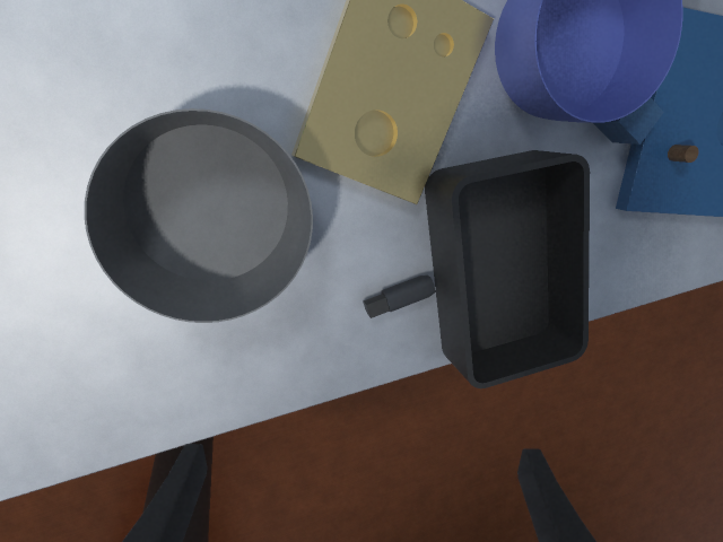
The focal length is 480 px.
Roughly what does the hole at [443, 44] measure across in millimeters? 15
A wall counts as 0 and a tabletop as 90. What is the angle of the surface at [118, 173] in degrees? 12
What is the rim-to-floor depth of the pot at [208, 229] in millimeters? 56
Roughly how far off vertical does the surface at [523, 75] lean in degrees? 1
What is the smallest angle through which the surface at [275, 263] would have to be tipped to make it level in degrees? 79
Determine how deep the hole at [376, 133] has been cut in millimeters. 9
